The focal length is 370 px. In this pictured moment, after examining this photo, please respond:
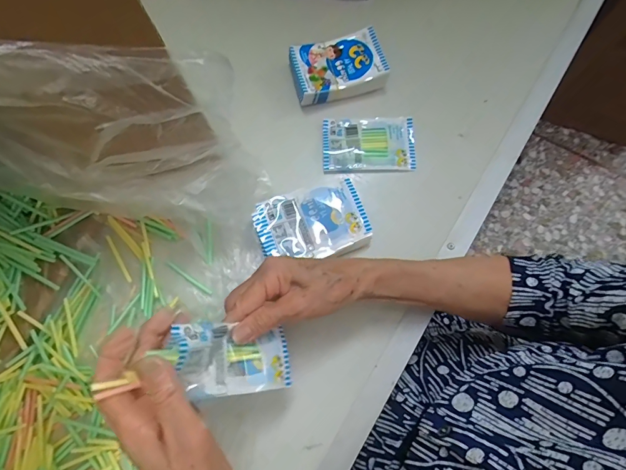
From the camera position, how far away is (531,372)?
0.903 ft

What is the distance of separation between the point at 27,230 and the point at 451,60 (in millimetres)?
693

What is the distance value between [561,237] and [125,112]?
3.835 feet

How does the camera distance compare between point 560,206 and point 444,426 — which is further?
point 560,206

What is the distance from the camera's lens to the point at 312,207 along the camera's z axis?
38.6cm

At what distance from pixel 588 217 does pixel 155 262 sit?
1.187 m

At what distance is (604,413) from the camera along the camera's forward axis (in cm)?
22.4

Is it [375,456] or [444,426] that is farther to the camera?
[375,456]

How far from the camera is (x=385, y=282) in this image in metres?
0.315

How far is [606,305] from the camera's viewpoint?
0.285 metres

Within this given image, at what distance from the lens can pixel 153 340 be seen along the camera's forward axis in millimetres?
286

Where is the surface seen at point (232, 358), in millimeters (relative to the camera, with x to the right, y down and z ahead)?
(-63, 96, 290)

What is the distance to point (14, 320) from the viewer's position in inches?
14.20

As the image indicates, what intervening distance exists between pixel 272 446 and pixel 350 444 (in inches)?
2.93

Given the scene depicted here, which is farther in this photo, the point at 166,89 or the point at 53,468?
the point at 53,468

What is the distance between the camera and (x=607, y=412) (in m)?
0.222

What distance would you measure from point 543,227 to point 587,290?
88.8 cm

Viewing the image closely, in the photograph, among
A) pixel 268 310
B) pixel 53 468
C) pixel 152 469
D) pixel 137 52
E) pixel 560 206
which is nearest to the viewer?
pixel 152 469

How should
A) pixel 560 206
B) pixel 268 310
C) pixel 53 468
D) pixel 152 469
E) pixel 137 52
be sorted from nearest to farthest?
pixel 152 469
pixel 137 52
pixel 268 310
pixel 53 468
pixel 560 206

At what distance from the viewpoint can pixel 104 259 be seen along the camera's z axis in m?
0.393

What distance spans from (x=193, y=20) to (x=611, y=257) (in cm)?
118.2

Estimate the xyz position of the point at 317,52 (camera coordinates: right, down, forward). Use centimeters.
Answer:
(0.6, -21.6, 44.1)

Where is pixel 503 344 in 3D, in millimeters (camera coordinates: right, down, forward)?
(213, 122, 414)
